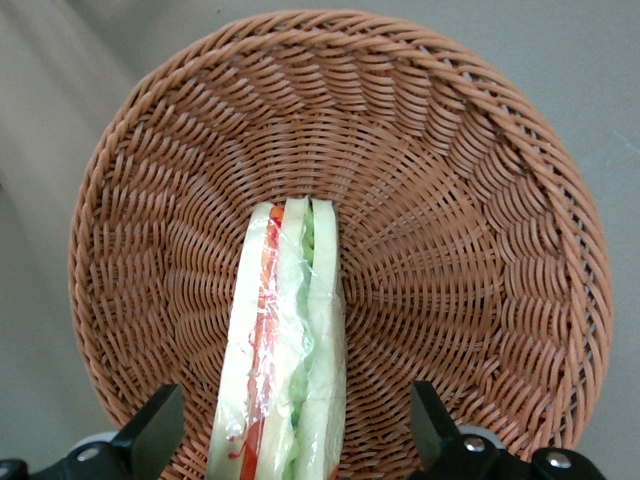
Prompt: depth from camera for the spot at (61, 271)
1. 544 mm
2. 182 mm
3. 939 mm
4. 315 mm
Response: 4. 315 mm

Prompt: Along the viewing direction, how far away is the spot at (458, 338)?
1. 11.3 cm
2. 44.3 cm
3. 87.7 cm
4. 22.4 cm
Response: 4. 22.4 cm

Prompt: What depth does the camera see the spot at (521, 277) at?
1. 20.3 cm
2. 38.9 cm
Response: 1. 20.3 cm

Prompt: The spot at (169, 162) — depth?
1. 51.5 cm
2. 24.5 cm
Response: 2. 24.5 cm

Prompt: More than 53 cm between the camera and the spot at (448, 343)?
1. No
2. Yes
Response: 1. No

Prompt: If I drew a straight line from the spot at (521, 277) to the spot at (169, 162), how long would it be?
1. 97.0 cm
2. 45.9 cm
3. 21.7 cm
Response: 3. 21.7 cm

